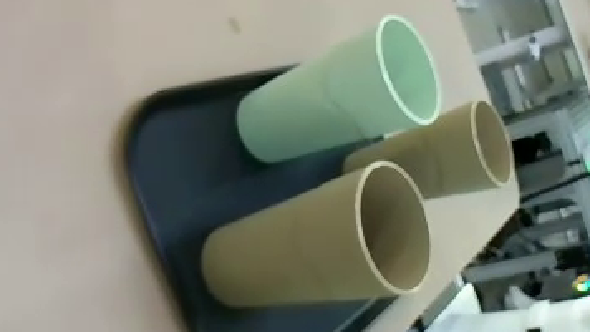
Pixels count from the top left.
open gripper how much for the tan cup @ (348, 239), in m? No need to be exact.
Answer:
0.07 m.
Which one is farther, camera-wise: the tan cup @ (348, 239) or the tray?
Answer:
The tray.
Can you estimate how long the tan cup @ (348, 239) is, in m? No need to be exact.
Answer:
0.16 m.
